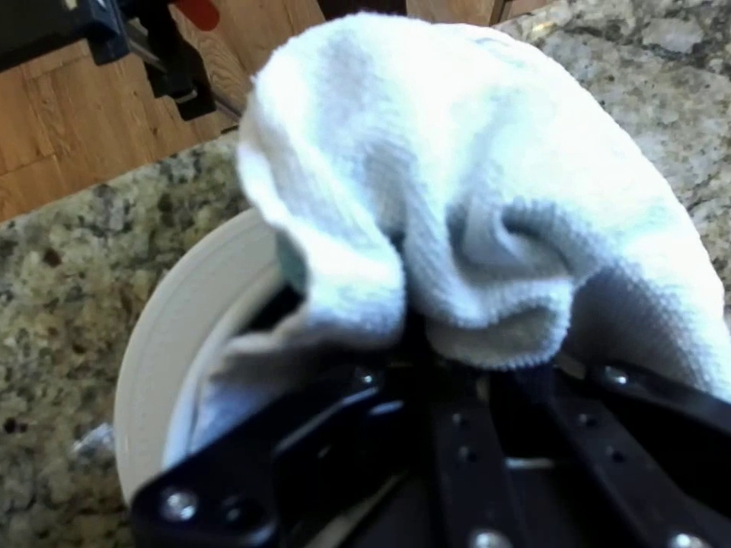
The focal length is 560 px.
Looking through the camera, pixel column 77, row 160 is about 1.140 meters away.
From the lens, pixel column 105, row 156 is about 1.134 meters away.
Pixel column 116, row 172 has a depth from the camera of 1.131 meters.
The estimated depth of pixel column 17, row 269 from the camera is 0.222 meters.
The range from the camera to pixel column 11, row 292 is 0.223 meters.
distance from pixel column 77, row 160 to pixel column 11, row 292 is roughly 1.052 meters
